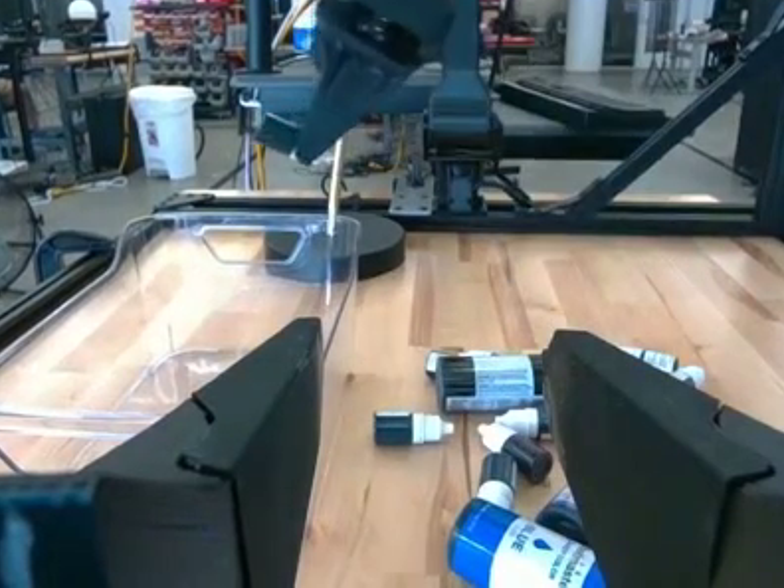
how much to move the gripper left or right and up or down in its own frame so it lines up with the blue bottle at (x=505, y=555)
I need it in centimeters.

right by 4 centimeters; down by 15 centimeters

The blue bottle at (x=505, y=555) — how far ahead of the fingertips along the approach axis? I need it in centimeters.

10 centimeters

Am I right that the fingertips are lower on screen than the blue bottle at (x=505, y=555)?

no

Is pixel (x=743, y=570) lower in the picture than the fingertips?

yes

